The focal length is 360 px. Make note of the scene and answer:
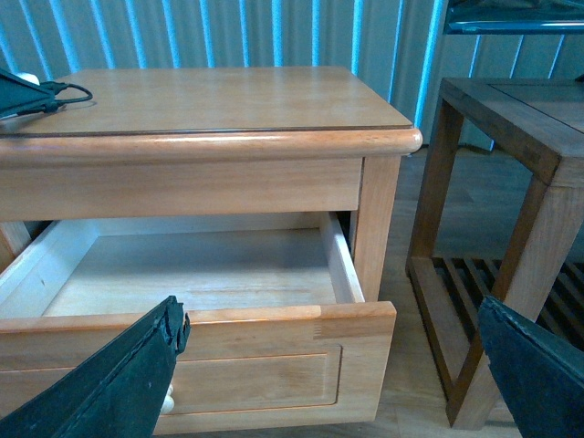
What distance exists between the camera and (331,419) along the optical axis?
338 mm

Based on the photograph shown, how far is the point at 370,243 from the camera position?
0.419m

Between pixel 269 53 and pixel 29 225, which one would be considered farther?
pixel 269 53

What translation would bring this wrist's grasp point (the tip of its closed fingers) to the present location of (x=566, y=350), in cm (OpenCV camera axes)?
(4.8, 0.4, -2.6)

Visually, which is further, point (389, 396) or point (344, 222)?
point (389, 396)

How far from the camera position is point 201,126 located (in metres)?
0.348

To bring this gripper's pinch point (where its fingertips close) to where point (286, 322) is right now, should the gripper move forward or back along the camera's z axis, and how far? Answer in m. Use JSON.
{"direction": "forward", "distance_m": 0.169}

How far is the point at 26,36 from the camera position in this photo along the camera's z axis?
1.523 meters

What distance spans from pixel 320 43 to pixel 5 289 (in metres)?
1.438

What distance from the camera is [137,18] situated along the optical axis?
1.463 m

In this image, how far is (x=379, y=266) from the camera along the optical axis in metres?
0.440

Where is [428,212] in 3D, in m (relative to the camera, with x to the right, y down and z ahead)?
(0.315, -0.026, 0.841)

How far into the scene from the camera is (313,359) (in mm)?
292

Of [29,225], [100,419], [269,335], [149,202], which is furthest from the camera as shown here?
[29,225]

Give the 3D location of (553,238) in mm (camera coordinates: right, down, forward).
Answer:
(289, 17, 399)

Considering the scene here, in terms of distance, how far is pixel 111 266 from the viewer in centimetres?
48.7

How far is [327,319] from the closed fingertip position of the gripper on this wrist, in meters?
0.178

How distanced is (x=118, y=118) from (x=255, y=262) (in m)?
0.240

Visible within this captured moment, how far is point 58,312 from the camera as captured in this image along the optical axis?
16.50 inches

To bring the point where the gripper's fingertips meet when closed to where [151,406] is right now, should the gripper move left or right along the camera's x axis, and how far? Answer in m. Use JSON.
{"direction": "left", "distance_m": 0.041}

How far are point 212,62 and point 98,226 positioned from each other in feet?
4.017

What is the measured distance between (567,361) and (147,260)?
497 mm

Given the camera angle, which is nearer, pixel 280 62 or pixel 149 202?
pixel 149 202

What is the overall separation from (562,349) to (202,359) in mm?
257

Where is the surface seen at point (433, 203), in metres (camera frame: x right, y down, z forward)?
(0.323, -0.044, 0.828)

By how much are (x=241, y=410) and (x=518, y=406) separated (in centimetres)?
28.7

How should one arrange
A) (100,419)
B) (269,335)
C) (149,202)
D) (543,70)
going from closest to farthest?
(100,419) < (269,335) < (149,202) < (543,70)
